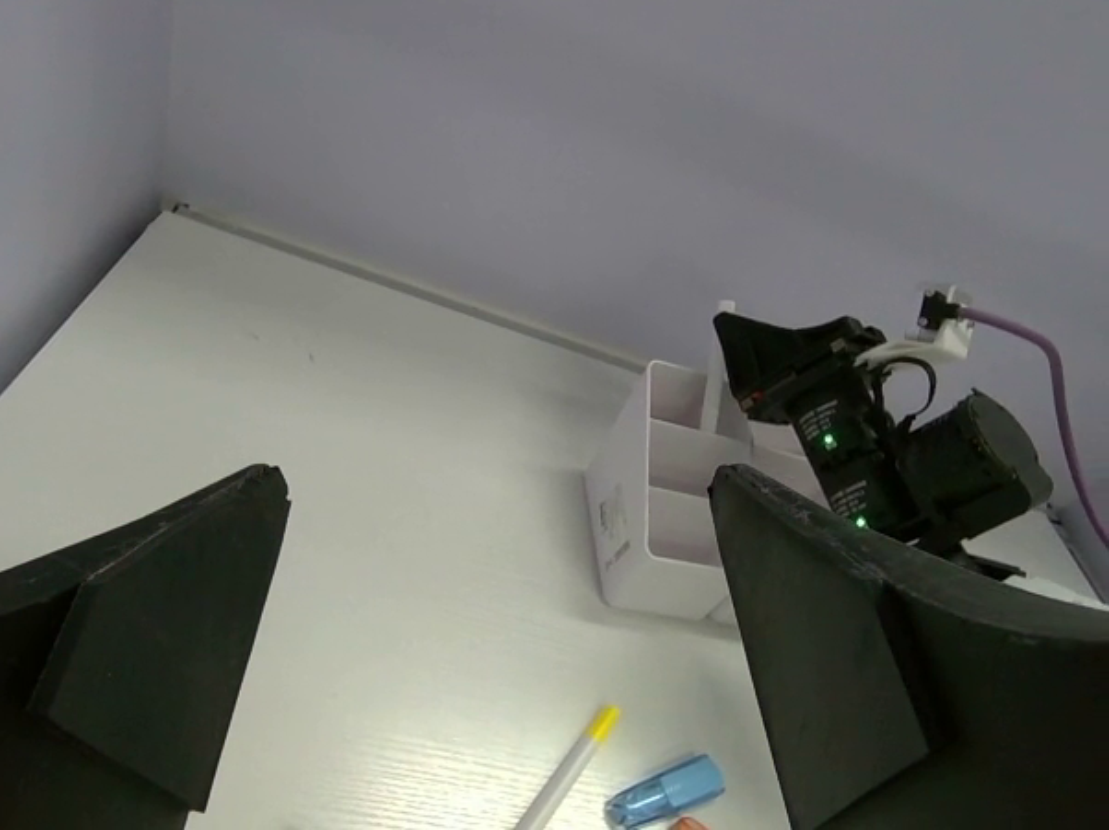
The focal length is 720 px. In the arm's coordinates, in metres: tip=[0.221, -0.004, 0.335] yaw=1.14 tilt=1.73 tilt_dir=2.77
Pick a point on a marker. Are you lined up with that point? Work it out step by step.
Marker: at (553, 792)
Going straight down, the gripper lands: below the picture
Error right in the picture ≈ 0.152 m
Error up in the picture ≈ 0.070 m
Picture right, in the arm's axes = (cos(yaw), sin(yaw)) = (cos(1.14), sin(1.14)) = (0.418, 0.909)
Picture up, in the arm's axes = (-sin(yaw), cos(yaw)) = (-0.909, 0.418)
Move = error right · picture right + error up · picture up = 0.152 · (0.418, 0.909) + 0.070 · (-0.909, 0.418) = (0.000, 0.167) m
Goal = tip + move = (0.221, -0.004) + (0.000, 0.167) = (0.221, 0.163) m
Distance to move = √(0.000² + 0.167²) = 0.167 m
Lined up (within 0.02 m)? 0.167 ≥ 0.02, so no
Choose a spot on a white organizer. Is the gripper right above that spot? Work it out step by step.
White organizer: at (643, 507)
Going straight down, the gripper lands: below the picture
Error right in the picture ≈ 0.192 m
Error up in the picture ≈ 0.241 m
Picture right, in the arm's axes = (cos(yaw), sin(yaw)) = (cos(1.14), sin(1.14)) = (0.418, 0.909)
Picture up, in the arm's axes = (-sin(yaw), cos(yaw)) = (-0.909, 0.418)
Move = error right · picture right + error up · picture up = 0.192 · (0.418, 0.909) + 0.241 · (-0.909, 0.418) = (-0.139, 0.275) m
Goal = tip + move = (0.221, -0.004) + (-0.139, 0.275) = (0.082, 0.271) m
Distance to move = √((-0.139)² + 0.275²) = 0.308 m
Lined up (within 0.02 m)? 0.308 ≥ 0.02, so no
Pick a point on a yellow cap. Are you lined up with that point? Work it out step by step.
Yellow cap: at (603, 724)
Going straight down, the gripper lands: below the picture
Error right in the picture ≈ 0.187 m
Error up in the picture ≈ 0.116 m
Picture right, in the arm's axes = (cos(yaw), sin(yaw)) = (cos(1.14), sin(1.14)) = (0.418, 0.909)
Picture up, in the arm's axes = (-sin(yaw), cos(yaw)) = (-0.909, 0.418)
Move = error right · picture right + error up · picture up = 0.187 · (0.418, 0.909) + 0.116 · (-0.909, 0.418) = (-0.027, 0.218) m
Goal = tip + move = (0.221, -0.004) + (-0.027, 0.218) = (0.194, 0.214) m
Distance to move = √((-0.027)² + 0.218²) = 0.220 m
Lined up (within 0.02 m)? 0.220 ≥ 0.02, so no
